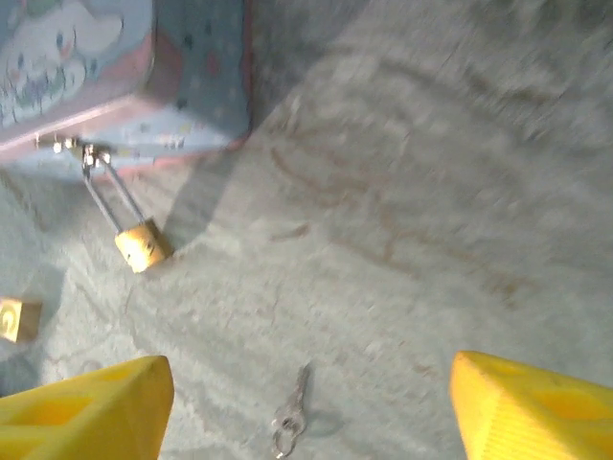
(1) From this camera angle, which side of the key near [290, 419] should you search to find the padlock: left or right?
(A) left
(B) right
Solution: (A) left
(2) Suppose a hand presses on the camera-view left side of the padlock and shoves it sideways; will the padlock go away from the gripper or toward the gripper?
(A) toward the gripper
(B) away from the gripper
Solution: (A) toward the gripper
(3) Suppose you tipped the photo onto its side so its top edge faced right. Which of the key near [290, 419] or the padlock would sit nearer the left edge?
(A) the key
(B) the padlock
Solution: (A) the key
